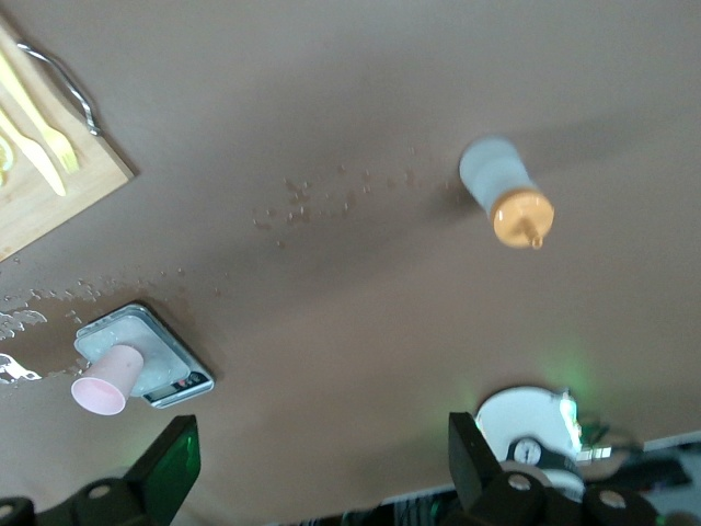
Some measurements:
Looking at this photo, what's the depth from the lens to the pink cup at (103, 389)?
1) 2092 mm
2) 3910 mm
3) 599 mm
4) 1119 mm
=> 3
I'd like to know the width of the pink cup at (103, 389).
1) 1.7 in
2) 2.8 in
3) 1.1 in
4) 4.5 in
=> 2
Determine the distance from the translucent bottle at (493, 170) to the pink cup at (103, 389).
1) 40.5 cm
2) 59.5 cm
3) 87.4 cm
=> 2
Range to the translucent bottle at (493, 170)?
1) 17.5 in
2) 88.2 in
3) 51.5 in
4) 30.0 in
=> 1
